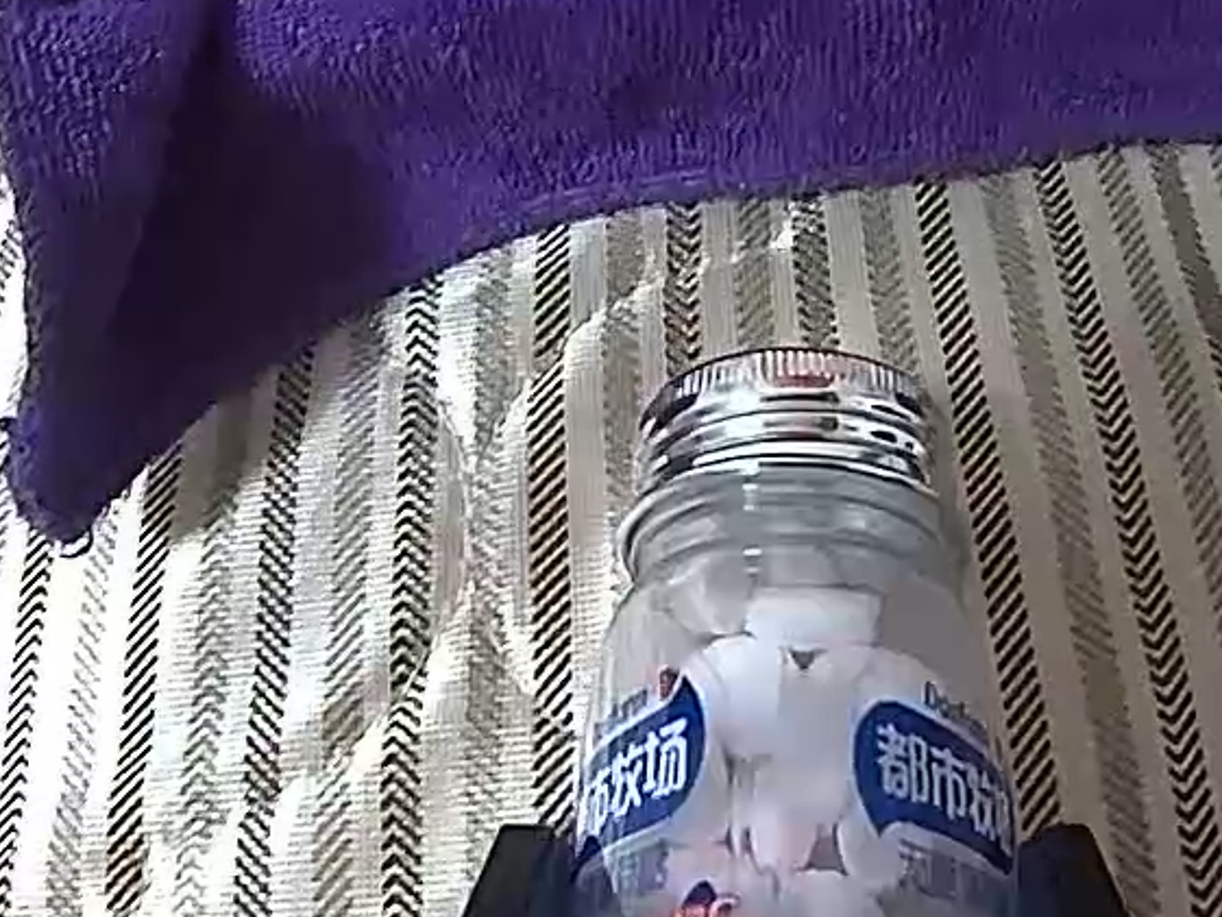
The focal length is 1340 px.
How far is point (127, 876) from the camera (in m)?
0.125
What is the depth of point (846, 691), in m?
0.099
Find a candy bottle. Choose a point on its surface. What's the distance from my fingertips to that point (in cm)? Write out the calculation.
Where the fingertips would meet: pixel (789, 869), depth ≈ 13.1 cm
Candy bottle: pixel (800, 883), depth ≈ 9.1 cm
Forward = object depth − fingertip depth = 9.1 − 13.1 = -4.0 cm
Right of the fingertips ≈ 0.1 cm
Down from the fingertips ≈ -1.0 cm
Distance = √(forward² + right² + down²) = √((-4.0)² + 0.1² + (-1.0)²) = 4.1 cm
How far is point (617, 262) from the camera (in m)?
0.159
